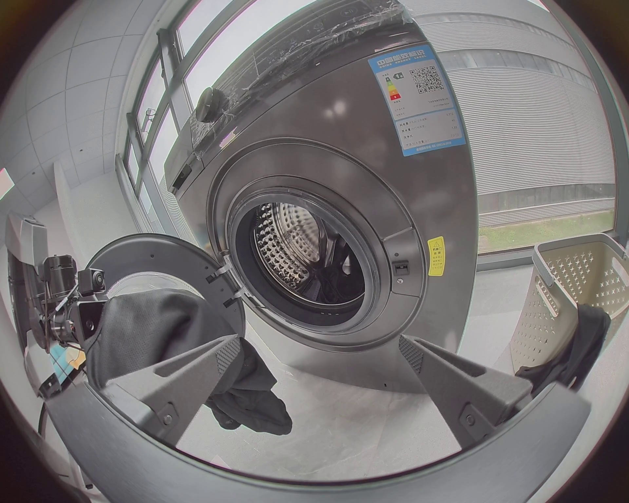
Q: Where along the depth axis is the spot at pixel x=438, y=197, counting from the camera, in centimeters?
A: The spot at pixel x=438, y=197 sits about 15.1 cm away.
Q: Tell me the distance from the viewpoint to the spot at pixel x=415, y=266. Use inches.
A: 7.9 in.
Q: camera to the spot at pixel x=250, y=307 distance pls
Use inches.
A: Maybe 18.3 in.
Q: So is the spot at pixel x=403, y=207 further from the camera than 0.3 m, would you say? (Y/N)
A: N.
